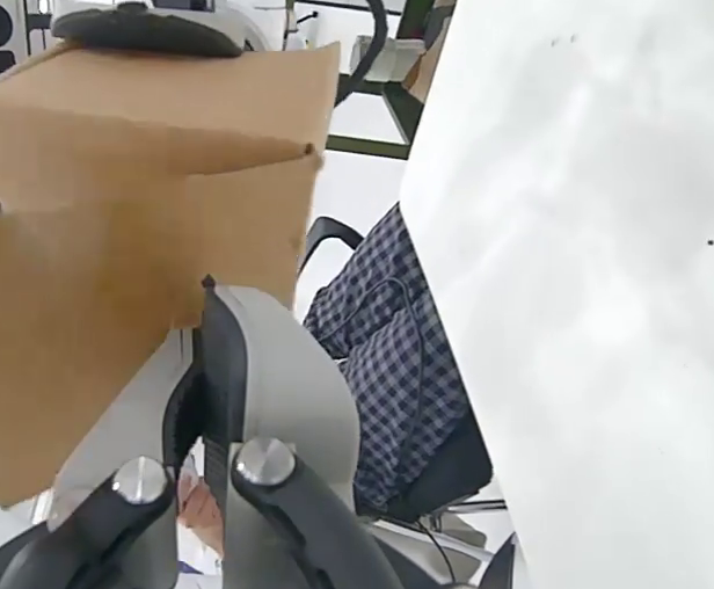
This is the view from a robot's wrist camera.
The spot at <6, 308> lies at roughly 8.8 centimeters from the camera.
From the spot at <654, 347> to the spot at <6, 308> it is 29.9 centimeters.
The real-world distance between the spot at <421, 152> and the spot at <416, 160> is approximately 1.2 centimeters.
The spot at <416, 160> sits 63.8 centimeters from the camera.
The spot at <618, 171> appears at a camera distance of 34.0 centimeters.
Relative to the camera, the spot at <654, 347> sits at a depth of 30.3 centimeters.
